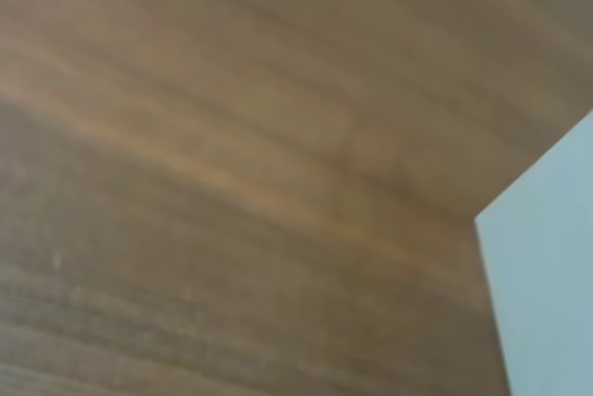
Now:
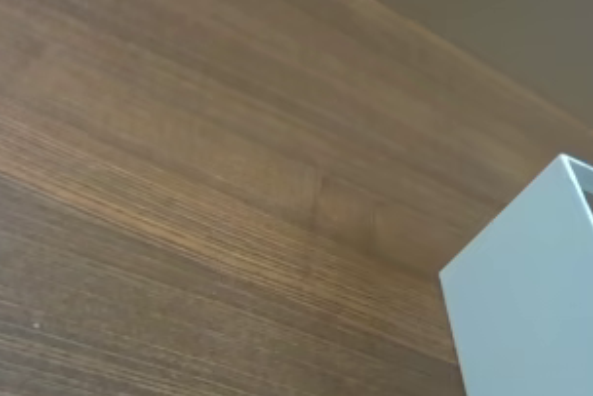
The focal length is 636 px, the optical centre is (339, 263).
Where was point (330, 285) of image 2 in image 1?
[362, 229]
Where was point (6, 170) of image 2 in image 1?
[24, 99]
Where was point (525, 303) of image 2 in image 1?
[569, 251]
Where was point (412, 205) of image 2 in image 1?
[448, 148]
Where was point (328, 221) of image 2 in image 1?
[360, 161]
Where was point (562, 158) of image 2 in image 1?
out of view
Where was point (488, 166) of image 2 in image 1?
[528, 109]
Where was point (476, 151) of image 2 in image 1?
[516, 92]
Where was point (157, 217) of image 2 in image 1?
[181, 153]
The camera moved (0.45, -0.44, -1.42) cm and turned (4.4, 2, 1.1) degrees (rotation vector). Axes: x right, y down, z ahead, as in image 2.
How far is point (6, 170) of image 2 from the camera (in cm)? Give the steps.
Match in image 1: (24, 99)
Lens distortion: small
Without the rotation = (24, 99) rotated by (-4.4, -2, -1.1) degrees = (-1, 154)
Disparity in y = 154 - 170 = -16 px
Pixels from centre = 154 - 263 = -109 px
Depth = (focal length * move down - pixels from centre * move ahead) / disparity = (636 * (-0.44) - (-109) * (-1.42)) / (-16) = (-279.84 - 154.78) / (-16) = -434.62 / (-16) = 27.2 cm
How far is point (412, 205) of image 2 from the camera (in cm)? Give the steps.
Match in image 1: (448, 148)
Lens distortion: small
Without the rotation = (448, 148) rotated by (-4.4, -2, -1.1) degrees = (422, 196)
Disparity in x = 422 - 412 = 10 px
Pixels from centre = 422 - 339 = 83 px
Depth = (focal length * move right - pixels from centre * move ahead) / disparity = (636 * 0.45 - 83 * (-1.42)) / 10 = (286.2 - (-117.86)) / 10 = 404.06 / 10 = 40.4 cm
